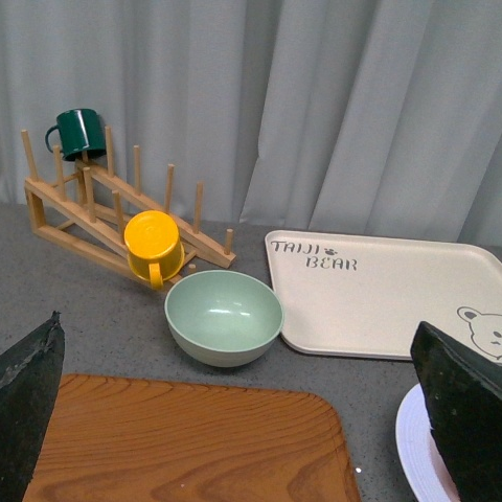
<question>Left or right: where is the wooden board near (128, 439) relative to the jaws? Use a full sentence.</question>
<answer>Relative to the gripper, the wooden board near (128, 439) is on the left.</answer>
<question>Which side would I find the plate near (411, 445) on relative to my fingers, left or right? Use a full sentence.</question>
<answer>Measured against the claw, the plate near (411, 445) lies right.</answer>
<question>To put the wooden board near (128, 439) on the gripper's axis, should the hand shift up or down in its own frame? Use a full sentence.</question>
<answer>To aim directly at the wooden board near (128, 439), the end effector must shift, in its own frame, down.</answer>
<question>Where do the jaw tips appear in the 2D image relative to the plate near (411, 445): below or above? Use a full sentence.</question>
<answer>In the 2D image, the jaw tips are above the plate near (411, 445).</answer>
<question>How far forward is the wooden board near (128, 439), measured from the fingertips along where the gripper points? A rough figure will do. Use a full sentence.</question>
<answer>In the gripper's forward direction, the gap from the tips to the wooden board near (128, 439) measures 7 inches.</answer>
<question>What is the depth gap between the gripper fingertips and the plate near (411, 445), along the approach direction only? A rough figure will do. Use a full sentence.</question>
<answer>Ignoring sideways offset, the plate near (411, 445) is ahead of the fingertips along the approach axis by 6 inches.</answer>
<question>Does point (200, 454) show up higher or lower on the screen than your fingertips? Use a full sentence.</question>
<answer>Point (200, 454) is lower in the image.</answer>
